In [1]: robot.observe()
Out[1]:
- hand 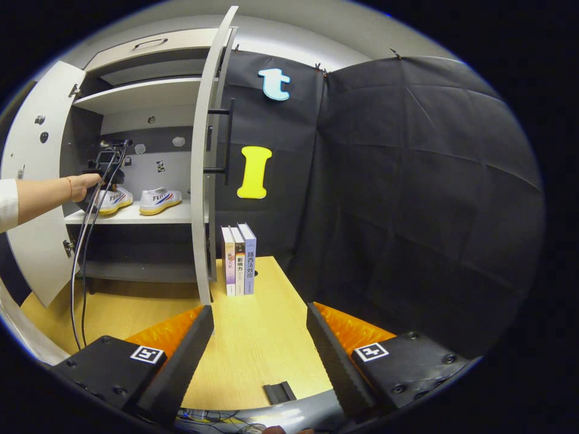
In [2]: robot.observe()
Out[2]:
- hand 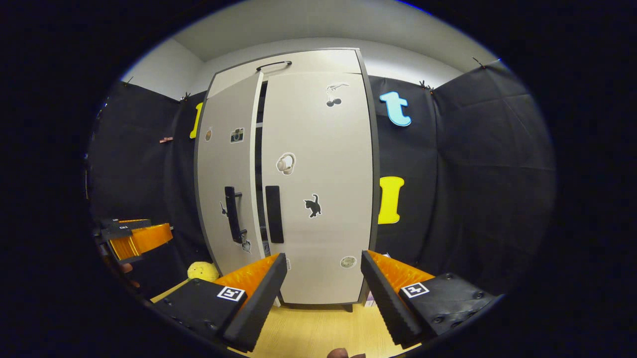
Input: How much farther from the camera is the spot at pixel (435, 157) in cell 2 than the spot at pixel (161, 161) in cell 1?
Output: 216 millimeters
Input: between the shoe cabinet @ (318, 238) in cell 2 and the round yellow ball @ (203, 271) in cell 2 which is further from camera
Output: The round yellow ball
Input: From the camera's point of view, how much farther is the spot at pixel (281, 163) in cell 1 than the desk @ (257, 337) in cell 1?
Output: Roughly 572 millimeters
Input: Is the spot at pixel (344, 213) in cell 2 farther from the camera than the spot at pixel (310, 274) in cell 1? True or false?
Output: False
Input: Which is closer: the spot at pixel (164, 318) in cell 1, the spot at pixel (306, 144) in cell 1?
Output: The spot at pixel (164, 318) in cell 1
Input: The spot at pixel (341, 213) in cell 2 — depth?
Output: Roughly 352 millimeters
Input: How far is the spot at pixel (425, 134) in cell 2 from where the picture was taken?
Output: Roughly 803 millimeters
